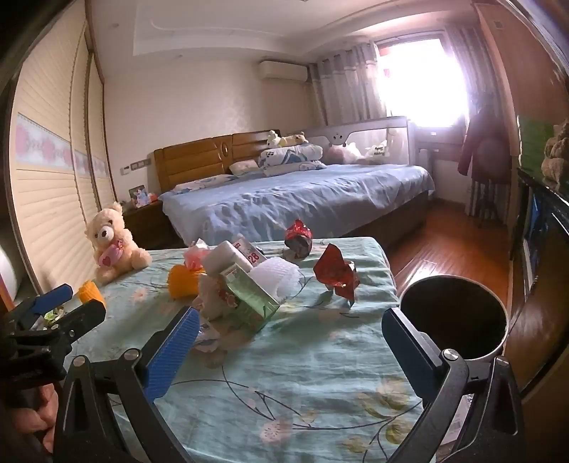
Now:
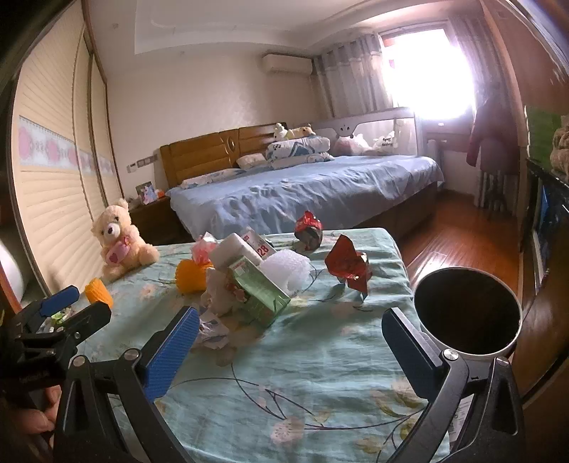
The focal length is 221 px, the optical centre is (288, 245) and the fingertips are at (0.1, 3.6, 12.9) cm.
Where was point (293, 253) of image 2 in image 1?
[282, 261]
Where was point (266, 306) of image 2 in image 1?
[255, 311]
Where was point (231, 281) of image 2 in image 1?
[222, 287]
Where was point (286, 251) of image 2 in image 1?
[276, 259]
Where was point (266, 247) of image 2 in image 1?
[257, 255]
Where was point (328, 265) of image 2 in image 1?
[316, 273]
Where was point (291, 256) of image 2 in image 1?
[280, 263]
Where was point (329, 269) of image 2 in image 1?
[317, 276]
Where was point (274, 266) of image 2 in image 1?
[264, 273]
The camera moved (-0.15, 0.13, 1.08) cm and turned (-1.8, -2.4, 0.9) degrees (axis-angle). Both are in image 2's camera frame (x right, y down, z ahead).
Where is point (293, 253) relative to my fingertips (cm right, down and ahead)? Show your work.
Same point in image 1: (282, 261)
Lens distortion: small
With the camera's turn undone = (282, 261) rotated by (1.8, 2.4, -0.9) degrees = (291, 254)
Parallax in x = 291 - 293 = -2 px, too small to triangulate
Depth ≈ 35.3 cm
Right of the camera ≈ 0.7 cm
Down from the camera ≈ 1.4 cm
From the fingertips = (right, down, depth) - fingertips = (0.7, 1.4, 35.3) - (0.1, 3.6, 12.9) = (0.6, -2.2, 22.4) cm
Between the fingers? no
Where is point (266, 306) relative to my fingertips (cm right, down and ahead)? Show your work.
Same point in image 1: (255, 311)
Lens distortion: small
With the camera's turn undone = (255, 311) rotated by (1.8, 2.4, -0.9) degrees = (266, 304)
Parallax in y = 304 - 306 = -2 px, too small to triangulate
Depth ≈ 26.0 cm
Right of the camera ≈ -2.8 cm
Down from the camera ≈ 7.4 cm
From the fingertips = (right, down, depth) - fingertips = (-2.8, 7.4, 26.0) - (0.1, 3.6, 12.9) = (-2.9, 3.8, 13.1) cm
Between the fingers? no
